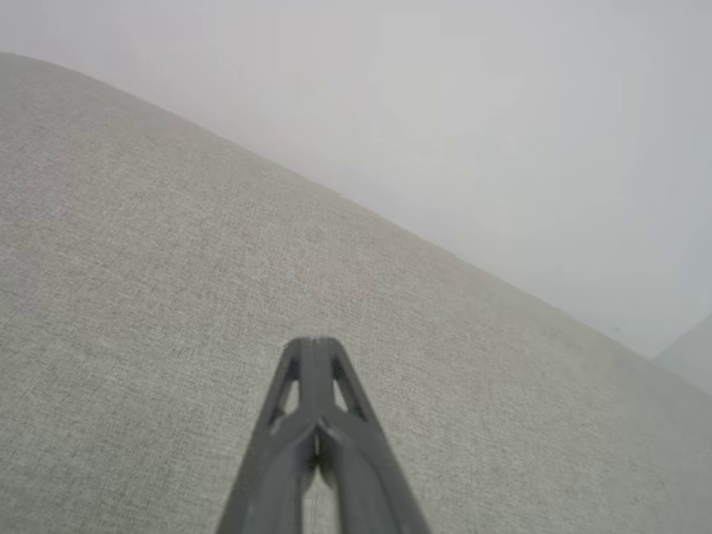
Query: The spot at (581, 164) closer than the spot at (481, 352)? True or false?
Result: false
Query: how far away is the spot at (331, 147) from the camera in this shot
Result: 0.610 metres
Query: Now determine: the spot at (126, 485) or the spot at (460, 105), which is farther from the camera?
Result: the spot at (460, 105)
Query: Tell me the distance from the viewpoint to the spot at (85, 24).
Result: 0.502 metres
